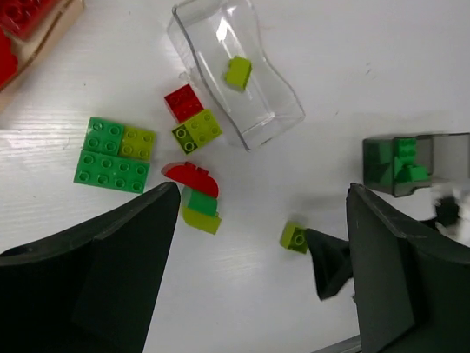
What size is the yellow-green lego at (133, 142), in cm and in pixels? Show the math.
Physical size ≈ 3.1 cm
Edge pixels: (122, 140), (152, 147)
Size in pixels = sqrt((152 - 122)^2 + (147 - 140)^2) = 31 px
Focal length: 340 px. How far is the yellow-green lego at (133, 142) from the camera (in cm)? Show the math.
Depth = focal length * physical size / size in pixels = 340 * 3.1 / 31 = 34.0 cm
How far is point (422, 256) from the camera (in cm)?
7.0
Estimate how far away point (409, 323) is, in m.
0.073
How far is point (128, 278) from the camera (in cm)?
10.2
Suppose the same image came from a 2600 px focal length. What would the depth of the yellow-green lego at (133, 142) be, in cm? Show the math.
Depth = focal length * physical size / size in pixels = 2600 * 3.1 / 31 = 260.0 cm
